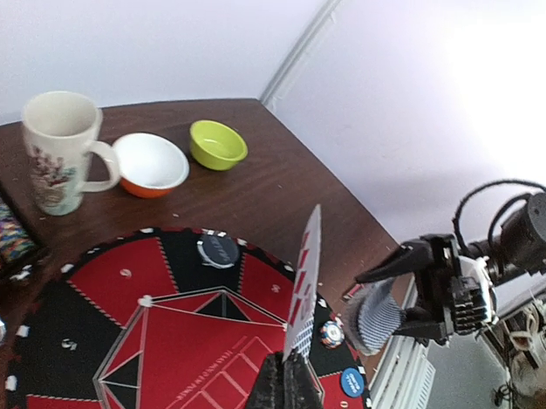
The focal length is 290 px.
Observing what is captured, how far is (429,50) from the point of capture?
624 mm

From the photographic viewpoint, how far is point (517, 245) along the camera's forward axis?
0.670 ft

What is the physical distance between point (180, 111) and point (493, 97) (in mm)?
770

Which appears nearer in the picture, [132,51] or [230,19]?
[132,51]

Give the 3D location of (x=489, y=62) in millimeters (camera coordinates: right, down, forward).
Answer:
(541, -366, 541)

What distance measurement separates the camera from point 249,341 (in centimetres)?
35.6

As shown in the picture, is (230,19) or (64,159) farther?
(230,19)

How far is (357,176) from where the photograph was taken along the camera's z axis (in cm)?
84.7

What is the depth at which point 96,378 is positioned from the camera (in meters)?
0.227

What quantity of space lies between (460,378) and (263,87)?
0.996 m

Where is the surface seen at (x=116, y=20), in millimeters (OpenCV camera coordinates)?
(-266, -313, 384)

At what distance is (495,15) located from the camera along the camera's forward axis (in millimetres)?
486

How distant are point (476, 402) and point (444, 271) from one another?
23.62 inches

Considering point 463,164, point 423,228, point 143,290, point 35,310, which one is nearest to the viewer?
point 35,310

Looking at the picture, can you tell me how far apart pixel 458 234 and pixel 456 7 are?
668 mm

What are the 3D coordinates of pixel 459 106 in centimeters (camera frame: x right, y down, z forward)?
(47.9, -25.7, 62.7)

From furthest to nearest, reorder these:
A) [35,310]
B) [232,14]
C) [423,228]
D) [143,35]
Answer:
[423,228] > [232,14] > [143,35] > [35,310]

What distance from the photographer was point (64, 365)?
21.5 cm

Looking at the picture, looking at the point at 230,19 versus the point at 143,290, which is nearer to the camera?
the point at 143,290

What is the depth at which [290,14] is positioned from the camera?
677 millimetres

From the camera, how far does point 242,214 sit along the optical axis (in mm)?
516

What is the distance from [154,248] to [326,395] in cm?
31.8

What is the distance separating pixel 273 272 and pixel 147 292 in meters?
0.204
